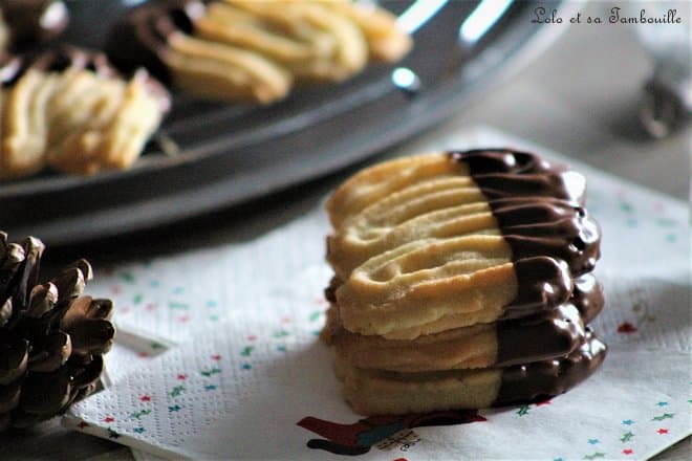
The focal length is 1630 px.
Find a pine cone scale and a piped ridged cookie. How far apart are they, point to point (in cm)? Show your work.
Pine cone scale: pixel (51, 353), depth ~ 34.2 cm
Piped ridged cookie: pixel (461, 283), depth ~ 34.0 cm
Difference in the image plane ~ 8.7 cm
Depth difference = 34.2 - 34.0 = 0.2 cm
Distance = sqrt(difference in the image plane**2 + depth difference**2) = sqrt(8.7**2 + 0.2**2) = 8.7 cm
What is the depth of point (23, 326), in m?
0.34
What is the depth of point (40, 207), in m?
0.45
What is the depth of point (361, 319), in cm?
34.3
